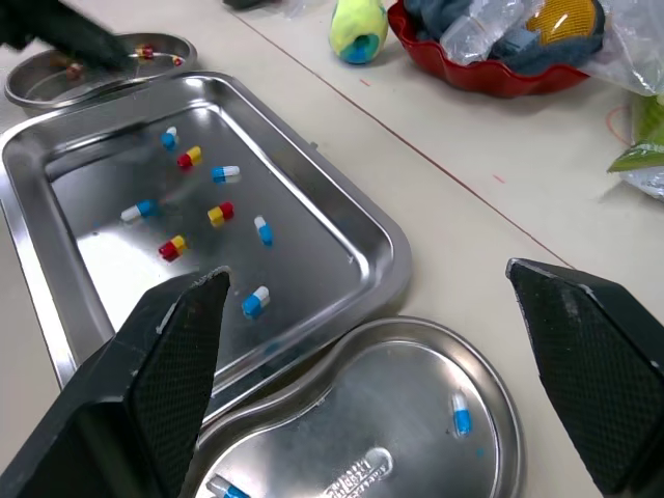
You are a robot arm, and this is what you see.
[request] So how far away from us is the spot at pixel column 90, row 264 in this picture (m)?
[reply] It's roughly 0.27 meters from the lens.
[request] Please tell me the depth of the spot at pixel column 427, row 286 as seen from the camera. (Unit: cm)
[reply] 26 centimeters or so.
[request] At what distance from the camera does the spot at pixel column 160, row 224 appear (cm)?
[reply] It's roughly 29 centimeters from the lens.
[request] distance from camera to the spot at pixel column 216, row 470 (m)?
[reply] Roughly 0.19 meters.
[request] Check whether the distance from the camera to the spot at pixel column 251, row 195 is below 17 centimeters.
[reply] No
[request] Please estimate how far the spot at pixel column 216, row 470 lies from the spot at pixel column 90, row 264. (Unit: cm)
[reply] It's about 16 centimeters.
